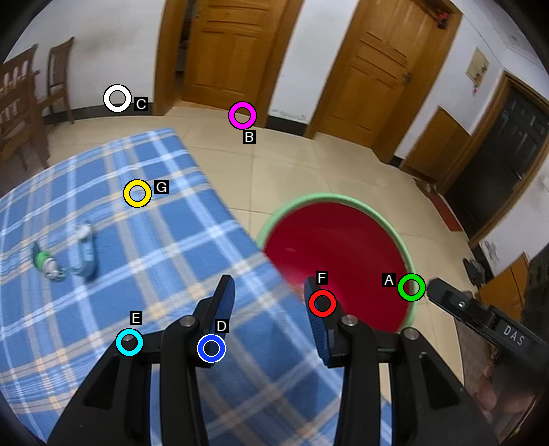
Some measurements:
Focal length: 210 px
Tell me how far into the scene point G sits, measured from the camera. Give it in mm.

211 mm

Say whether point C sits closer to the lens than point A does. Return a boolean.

false

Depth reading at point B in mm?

1723 mm

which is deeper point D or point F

point F

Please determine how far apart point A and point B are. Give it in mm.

1905 mm

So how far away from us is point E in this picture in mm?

58 mm

